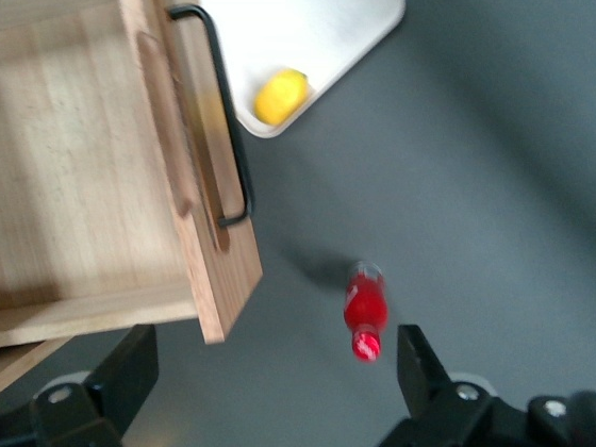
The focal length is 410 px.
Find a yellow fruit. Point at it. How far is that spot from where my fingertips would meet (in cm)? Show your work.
Where the fingertips would meet: pixel (273, 332), depth ≈ 15.5 cm
Yellow fruit: pixel (283, 95), depth ≈ 51.6 cm
Forward = object depth − fingertip depth = 51.6 − 15.5 = 36.1 cm
Right of the fingertips ≈ -1.0 cm
Down from the fingertips ≈ -17.5 cm
Straight-line distance = √(forward² + right² + down²) = √(36.1² + (-1.0)² + (-17.5)²) = 40.1 cm
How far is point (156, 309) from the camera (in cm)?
32.0
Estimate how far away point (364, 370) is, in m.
0.614
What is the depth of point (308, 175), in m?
0.577
